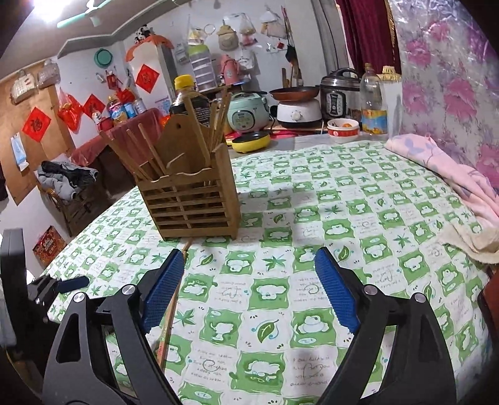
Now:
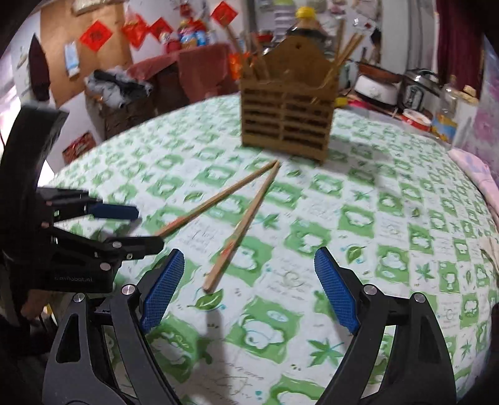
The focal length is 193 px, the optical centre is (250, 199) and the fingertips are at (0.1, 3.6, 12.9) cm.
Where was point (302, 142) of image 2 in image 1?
[210, 225]
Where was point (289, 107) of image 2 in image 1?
[185, 197]
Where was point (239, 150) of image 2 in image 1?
[161, 246]
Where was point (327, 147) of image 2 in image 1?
[233, 220]
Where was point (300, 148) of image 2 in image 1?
[210, 230]
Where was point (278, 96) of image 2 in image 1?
[172, 190]
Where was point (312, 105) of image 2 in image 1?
[205, 188]
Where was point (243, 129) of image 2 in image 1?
[158, 225]
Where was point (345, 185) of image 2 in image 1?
[257, 256]
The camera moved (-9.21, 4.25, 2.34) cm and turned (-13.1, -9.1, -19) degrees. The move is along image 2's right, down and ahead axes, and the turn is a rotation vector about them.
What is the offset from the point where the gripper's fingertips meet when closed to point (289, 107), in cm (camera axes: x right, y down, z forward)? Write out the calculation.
Match in image 1: (185, 197)
Lens distortion: too large to triangulate
Depth ≈ 24.4 cm
Right of the camera ≈ 5.5 cm
Down from the camera ≈ -13.0 cm
Offset = (right, down, depth) - fingertips = (5.5, -13.0, 24.4) - (0.1, 3.6, 12.9) = (5.4, -16.6, 11.5) cm
Between the fingers? no
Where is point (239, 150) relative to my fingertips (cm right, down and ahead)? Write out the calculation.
Match in image 1: (161, 246)
Lens distortion: too large to triangulate
Depth ≈ 30.3 cm
Right of the camera ≈ -1.6 cm
Down from the camera ≈ -7.9 cm
Offset = (right, down, depth) - fingertips = (-1.6, -7.9, 30.3) - (0.1, 3.6, 12.9) = (-1.7, -11.5, 17.4) cm
Between the fingers? no
